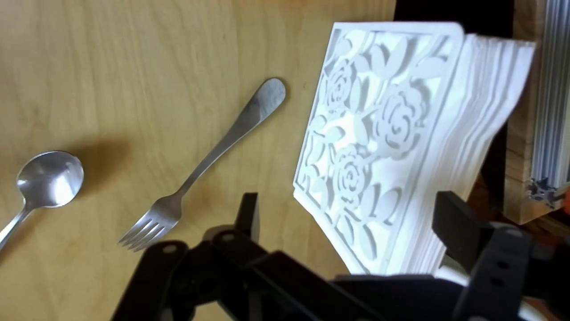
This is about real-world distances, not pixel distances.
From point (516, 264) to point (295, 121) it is 0.23 m.
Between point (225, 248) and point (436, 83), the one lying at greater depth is point (436, 83).
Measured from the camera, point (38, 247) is 0.29 m away.
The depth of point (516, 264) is 0.09 m.
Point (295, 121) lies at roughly 0.31 m from the camera.
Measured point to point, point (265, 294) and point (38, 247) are 0.29 m apart.
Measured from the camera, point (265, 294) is 0.09 m away.
